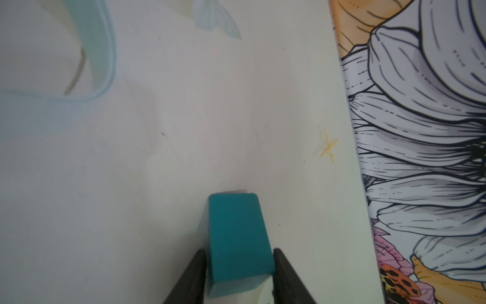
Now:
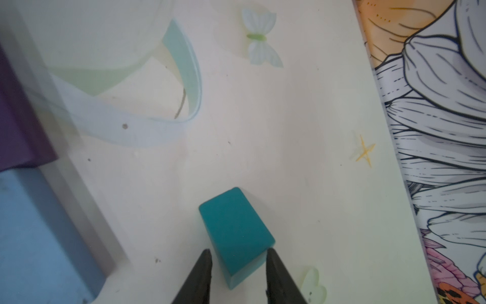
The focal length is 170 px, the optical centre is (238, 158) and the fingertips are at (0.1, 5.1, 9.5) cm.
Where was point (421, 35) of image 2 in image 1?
[387, 26]
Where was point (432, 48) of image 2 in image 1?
[395, 41]
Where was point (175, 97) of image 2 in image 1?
[67, 60]
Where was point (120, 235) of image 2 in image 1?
out of view
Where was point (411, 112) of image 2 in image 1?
[371, 108]
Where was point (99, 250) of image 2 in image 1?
out of view
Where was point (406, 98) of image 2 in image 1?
[368, 93]
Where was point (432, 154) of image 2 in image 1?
[387, 149]
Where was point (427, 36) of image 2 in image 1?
[392, 27]
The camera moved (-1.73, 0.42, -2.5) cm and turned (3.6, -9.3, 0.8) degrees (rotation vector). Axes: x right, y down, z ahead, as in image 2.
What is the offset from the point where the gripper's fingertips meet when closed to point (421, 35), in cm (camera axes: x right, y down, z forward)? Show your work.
Match in image 1: (387, 26)
Lens distortion: small
Corrected for the turn = (387, 26) rotated by (-3.6, 9.3, -0.8) degrees = (432, 19)
Parallax in y = 19 − 35 = -16 px
Pixels from centre = 19 − 158 = -139 px
Depth = (focal length × move down − pixels from centre × move ahead) / parallax = (170 × 0.42 − (-139) × (-2.5)) / (-16) = (71.4 − 347.5) / (-16) = -276.1 / (-16) = 17.3 cm
Right of the camera ≈ 18.6 cm
Down from the camera ≈ -11.7 cm
From the fingertips = (right, down, depth) − fingertips = (18.6, -11.7, 17.3) − (0.1, 5.1, 9.5) = (18.5, -16.8, 7.8) cm
Between the fingers? no
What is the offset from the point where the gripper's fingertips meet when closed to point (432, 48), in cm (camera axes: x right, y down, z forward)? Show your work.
Match in image 1: (395, 41)
Lens distortion: small
Corrected for the turn = (395, 41) rotated by (-3.6, 9.3, -0.8) degrees = (444, 34)
Parallax in y = 34 − 48 = -14 px
Pixels from centre = 34 − 158 = -124 px
Depth = (focal length × move down − pixels from centre × move ahead) / parallax = (170 × 0.42 − (-124) × (-2.5)) / (-14) = (71.4 − 310) / (-14) = -238.6 / (-14) = 17.0 cm
Right of the camera ≈ 19.4 cm
Down from the camera ≈ -10.3 cm
From the fingertips = (right, down, depth) − fingertips = (19.4, -10.3, 17.0) − (0.1, 5.1, 9.5) = (19.3, -15.4, 7.5) cm
Between the fingers? no
